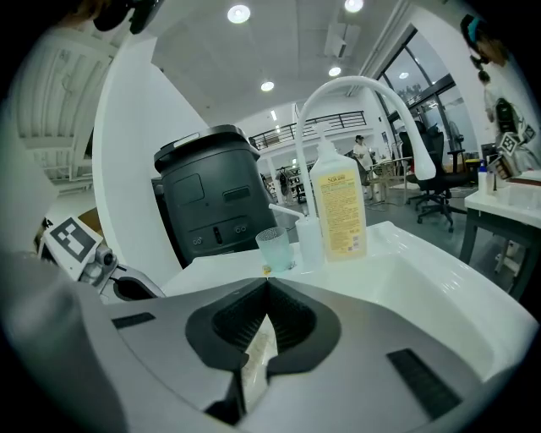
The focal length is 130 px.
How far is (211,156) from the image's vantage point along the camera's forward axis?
0.530 metres

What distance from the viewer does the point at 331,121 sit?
4275 millimetres

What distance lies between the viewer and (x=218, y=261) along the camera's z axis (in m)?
0.407

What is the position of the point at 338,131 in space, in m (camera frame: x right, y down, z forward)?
(2.786, -3.432, 4.295)

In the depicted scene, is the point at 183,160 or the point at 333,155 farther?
the point at 183,160

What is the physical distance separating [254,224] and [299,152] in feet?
1.367

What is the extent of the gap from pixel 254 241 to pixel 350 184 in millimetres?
484

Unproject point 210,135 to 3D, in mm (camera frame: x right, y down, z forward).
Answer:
(-254, -343, 467)

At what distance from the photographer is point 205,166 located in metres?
0.532

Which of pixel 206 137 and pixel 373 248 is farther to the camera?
pixel 206 137

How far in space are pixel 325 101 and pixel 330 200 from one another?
21.272 ft

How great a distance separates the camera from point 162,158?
46.7cm

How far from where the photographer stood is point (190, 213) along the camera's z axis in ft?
1.822

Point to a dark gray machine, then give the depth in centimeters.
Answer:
[212,198], 55.3 centimeters

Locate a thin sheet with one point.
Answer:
(255, 359)

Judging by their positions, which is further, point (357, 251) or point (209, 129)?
point (209, 129)

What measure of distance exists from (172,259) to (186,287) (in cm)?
31.5

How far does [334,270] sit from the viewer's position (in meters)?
0.261

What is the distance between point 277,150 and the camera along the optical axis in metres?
5.060
